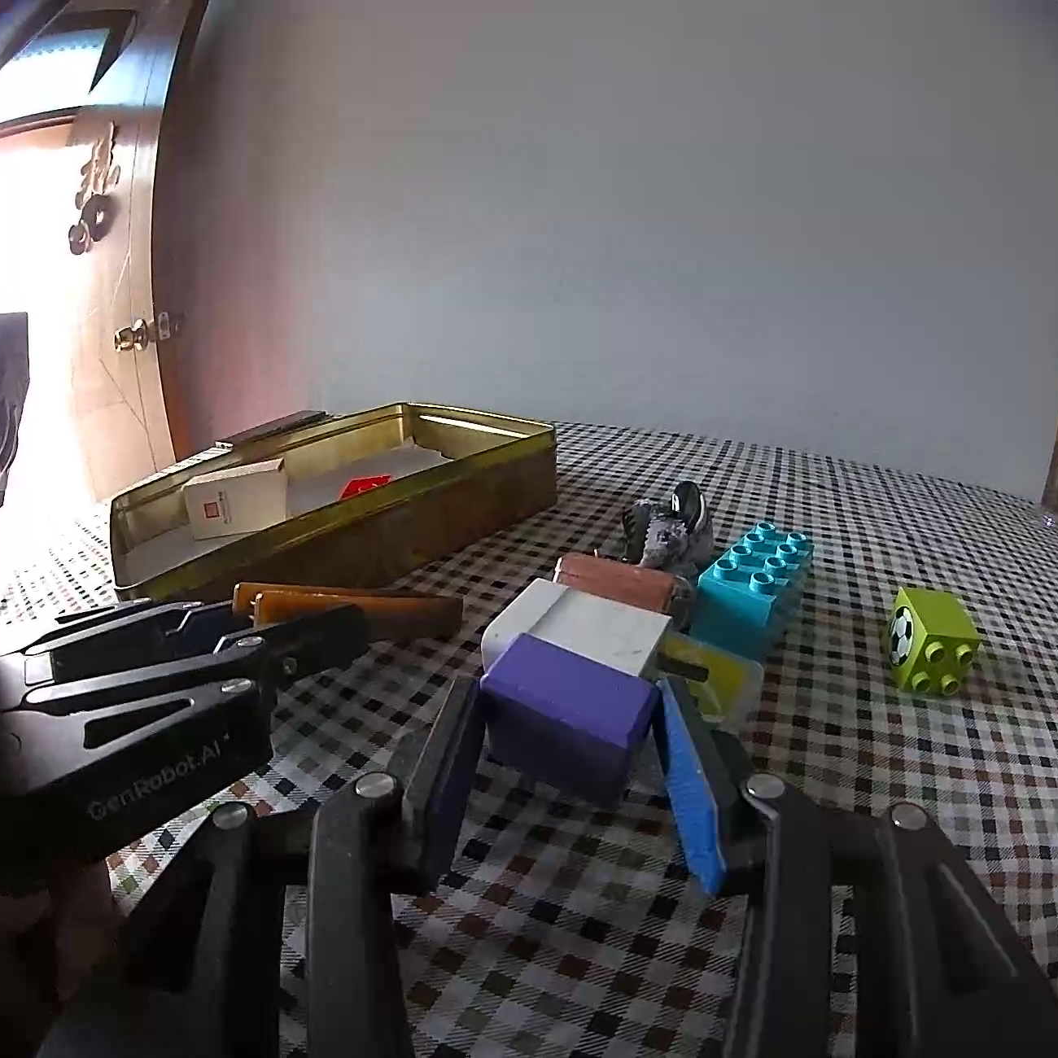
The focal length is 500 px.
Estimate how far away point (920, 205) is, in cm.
31.2
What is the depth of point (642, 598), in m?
0.155
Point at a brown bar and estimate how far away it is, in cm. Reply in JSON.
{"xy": [617, 583], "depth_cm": 15.9}
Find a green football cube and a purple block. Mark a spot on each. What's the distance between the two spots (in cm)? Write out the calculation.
Green football cube: at (929, 642), depth: about 15.7 cm
Purple block: at (564, 708), depth: about 10.4 cm
Gap across the image: about 14.4 cm
Depth gap = 15.7 - 10.4 = 5.3 cm
Straight-line distance = sqrt(gap across the image^2 + depth gap^2) = sqrt(14.4^2 + 5.3^2) = 15.3 cm
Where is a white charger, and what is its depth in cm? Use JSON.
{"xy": [583, 622], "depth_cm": 14.3}
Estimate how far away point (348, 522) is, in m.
0.219
